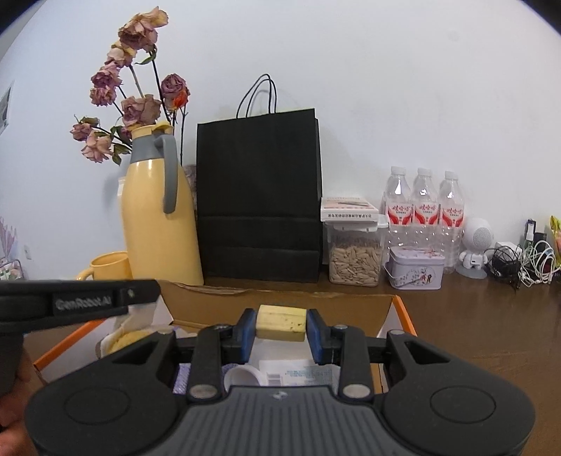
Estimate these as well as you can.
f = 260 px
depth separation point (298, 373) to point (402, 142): 324 mm.
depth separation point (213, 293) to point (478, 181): 134 mm.
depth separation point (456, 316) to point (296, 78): 156 mm.
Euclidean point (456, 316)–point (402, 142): 372 mm.
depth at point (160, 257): 404 mm.
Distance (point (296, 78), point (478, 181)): 482 mm.
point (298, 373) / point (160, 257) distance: 332 mm.
